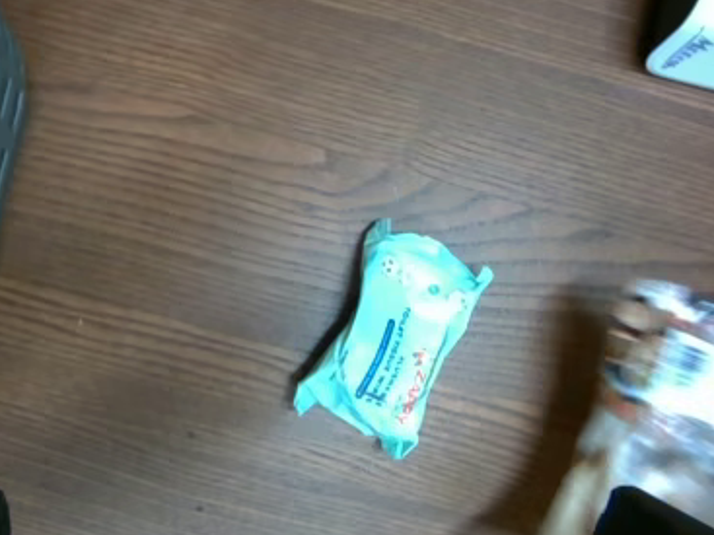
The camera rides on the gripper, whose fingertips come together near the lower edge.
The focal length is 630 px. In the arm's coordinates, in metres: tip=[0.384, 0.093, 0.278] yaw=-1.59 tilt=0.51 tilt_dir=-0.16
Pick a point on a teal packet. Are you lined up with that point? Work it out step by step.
Teal packet: pixel (368, 382)
Going straight down, the gripper lands at: (257, 369)
Error right in the picture ≈ 0.061 m
Error up in the picture ≈ -0.005 m
Picture right, in the arm's axes = (cos(yaw), sin(yaw)) = (cos(-1.59), sin(-1.59)) = (-0.019, -1.000)
Picture up, in the arm's axes = (-sin(yaw), cos(yaw)) = (1.000, -0.019)
Move = error right * picture right + error up * picture up = 0.061 * (-0.019, -1.000) + (-0.005) * (1.000, -0.019) = (-0.006, -0.061) m
Goal = tip + move = (0.384, 0.093) + (-0.006, -0.061) = (0.378, 0.032) m
Distance to move = sqrt((-0.006)^2 + (-0.061)^2) = 0.061 m
Lined up (within 0.02 m)? 0.061 >= 0.02, so no
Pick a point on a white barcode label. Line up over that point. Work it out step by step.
White barcode label: pixel (711, 388)
Going straight down, the gripper lands at: (257, 369)
Error right in the picture ≈ 0.235 m
Error up in the picture ≈ -0.004 m
Picture right, in the arm's axes = (cos(yaw), sin(yaw)) = (cos(-1.59), sin(-1.59)) = (-0.019, -1.000)
Picture up, in the arm's axes = (-sin(yaw), cos(yaw)) = (1.000, -0.019)
Move = error right * picture right + error up * picture up = 0.235 * (-0.019, -1.000) + (-0.004) * (1.000, -0.019) = (-0.008, -0.235) m
Goal = tip + move = (0.384, 0.093) + (-0.008, -0.235) = (0.376, -0.142) m
Distance to move = sqrt((-0.008)^2 + (-0.235)^2) = 0.235 m
Lined up already (within 0.02 m)? 0.235 >= 0.02, so no
